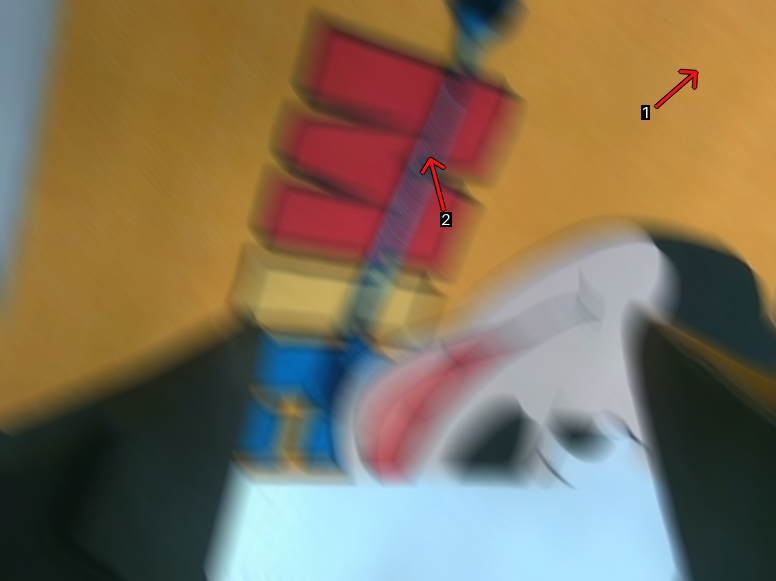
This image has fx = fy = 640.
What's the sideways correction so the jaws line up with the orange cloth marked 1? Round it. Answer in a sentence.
It's 0.10 m to the right.

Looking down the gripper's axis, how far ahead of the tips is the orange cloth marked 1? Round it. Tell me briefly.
Around 0.14 m to go.

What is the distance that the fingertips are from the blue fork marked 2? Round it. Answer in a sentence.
The gap is 0.09 m.

